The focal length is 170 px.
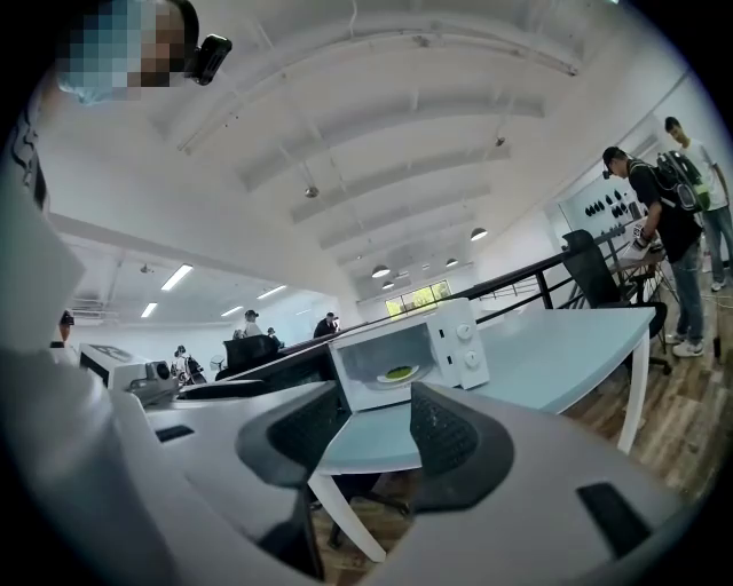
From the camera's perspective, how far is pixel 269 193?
258.0 cm

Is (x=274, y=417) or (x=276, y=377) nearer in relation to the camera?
(x=274, y=417)

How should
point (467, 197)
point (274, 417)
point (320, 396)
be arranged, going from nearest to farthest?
1. point (274, 417)
2. point (320, 396)
3. point (467, 197)

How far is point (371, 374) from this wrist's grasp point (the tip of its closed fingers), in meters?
0.63

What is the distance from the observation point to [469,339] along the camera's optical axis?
1.336 feet

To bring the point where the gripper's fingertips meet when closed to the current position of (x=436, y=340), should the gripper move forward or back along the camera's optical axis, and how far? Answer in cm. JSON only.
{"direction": "forward", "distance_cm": 34.9}

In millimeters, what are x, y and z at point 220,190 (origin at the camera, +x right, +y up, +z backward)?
(-2139, 1511, -1798)

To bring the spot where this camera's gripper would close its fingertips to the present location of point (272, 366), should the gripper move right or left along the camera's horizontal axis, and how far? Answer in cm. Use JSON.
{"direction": "left", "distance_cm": 18.9}

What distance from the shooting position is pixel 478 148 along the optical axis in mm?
2718

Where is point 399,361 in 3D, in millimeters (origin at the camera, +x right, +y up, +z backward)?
(132, -292, -734)

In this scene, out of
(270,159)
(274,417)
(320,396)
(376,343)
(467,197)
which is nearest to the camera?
(274,417)

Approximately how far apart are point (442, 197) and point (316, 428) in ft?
17.18

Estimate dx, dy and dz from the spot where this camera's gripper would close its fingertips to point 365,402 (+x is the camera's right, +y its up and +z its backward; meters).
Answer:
(-0.004, -0.278, -0.379)

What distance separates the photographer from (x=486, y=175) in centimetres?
346.9

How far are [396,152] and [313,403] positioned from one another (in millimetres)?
3771

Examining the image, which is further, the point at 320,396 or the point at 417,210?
the point at 417,210

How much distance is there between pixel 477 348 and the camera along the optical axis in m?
0.40

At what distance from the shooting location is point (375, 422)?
16.29 inches

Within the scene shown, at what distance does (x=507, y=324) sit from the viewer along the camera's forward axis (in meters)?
0.84

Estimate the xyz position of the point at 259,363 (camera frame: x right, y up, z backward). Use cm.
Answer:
(-60.1, -37.2, -81.9)

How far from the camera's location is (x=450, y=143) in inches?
101.10

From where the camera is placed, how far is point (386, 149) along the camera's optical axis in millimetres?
2524

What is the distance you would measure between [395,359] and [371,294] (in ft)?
17.56

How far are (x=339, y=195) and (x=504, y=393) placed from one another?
388.5cm

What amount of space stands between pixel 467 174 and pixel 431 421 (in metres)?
5.08

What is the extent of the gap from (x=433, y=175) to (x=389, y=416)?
4.43 m

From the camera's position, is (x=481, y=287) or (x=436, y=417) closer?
(x=436, y=417)
